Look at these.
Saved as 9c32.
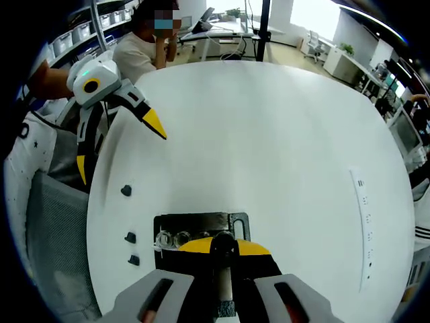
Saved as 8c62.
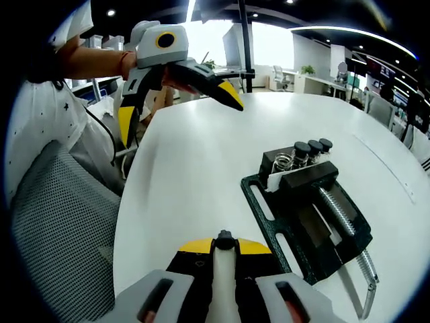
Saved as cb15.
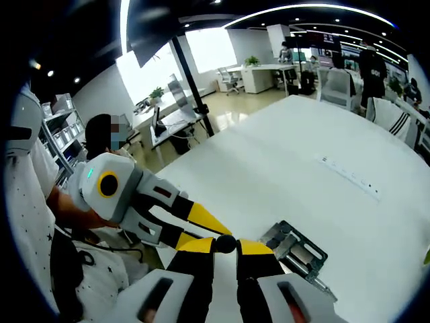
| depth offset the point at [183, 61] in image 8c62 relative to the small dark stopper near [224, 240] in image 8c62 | 0.053 meters |
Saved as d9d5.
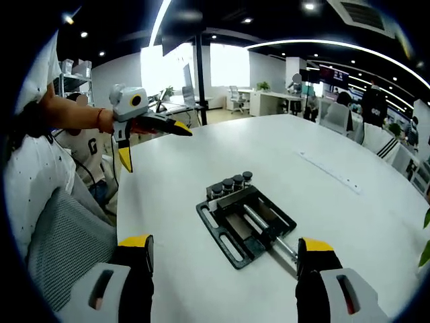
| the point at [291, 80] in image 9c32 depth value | 0.358 meters |
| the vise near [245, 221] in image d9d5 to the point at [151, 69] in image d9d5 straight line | 4.515 meters |
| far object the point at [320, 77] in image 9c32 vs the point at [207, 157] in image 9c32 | The point at [320, 77] in image 9c32 |
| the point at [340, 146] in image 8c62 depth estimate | 0.240 meters |
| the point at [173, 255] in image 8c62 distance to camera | 0.123 meters |
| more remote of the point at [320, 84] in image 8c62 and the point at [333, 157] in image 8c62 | The point at [320, 84] in image 8c62 |
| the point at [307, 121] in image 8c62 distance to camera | 0.334 meters |
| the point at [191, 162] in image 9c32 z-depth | 0.231 meters |
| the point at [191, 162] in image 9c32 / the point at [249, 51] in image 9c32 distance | 2.805 meters |
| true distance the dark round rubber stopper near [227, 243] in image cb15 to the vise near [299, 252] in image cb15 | 0.230 meters |
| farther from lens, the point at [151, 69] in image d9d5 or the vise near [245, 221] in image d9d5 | The point at [151, 69] in image d9d5 |
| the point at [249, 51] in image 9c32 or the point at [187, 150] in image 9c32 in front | The point at [187, 150] in image 9c32 |
